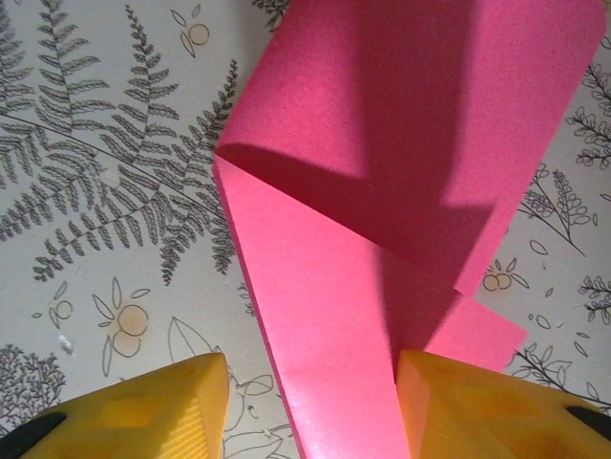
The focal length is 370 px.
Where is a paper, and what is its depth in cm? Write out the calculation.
Pixel: (404, 128)
Edge pixels: (215, 166), (499, 241)
Size in the image = √((499 − 215)² + (241 − 166)²) = 294 px
True size ≈ 9.5 cm
Depth = focal length × true size / size in the image = 370 × 9.5 / 294 = 12.0 cm
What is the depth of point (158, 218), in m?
0.126
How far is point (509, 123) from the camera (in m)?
0.117
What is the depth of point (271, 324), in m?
0.113
